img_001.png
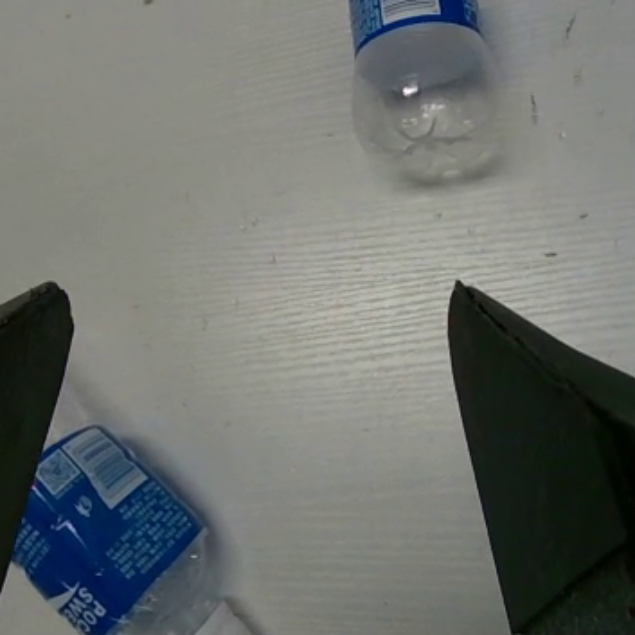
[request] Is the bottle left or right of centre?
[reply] Right.
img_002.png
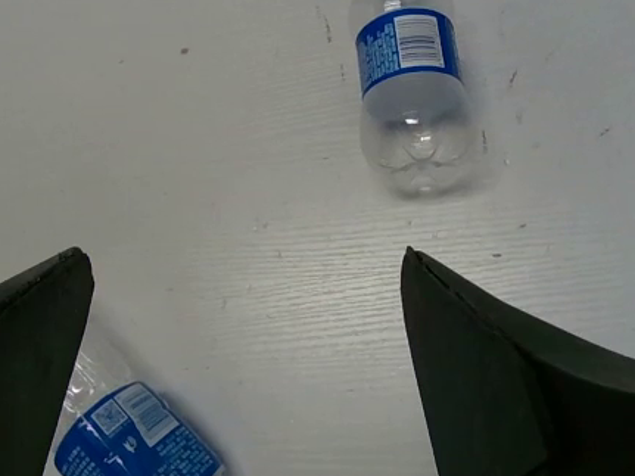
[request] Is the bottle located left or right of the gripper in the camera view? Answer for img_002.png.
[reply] Right.
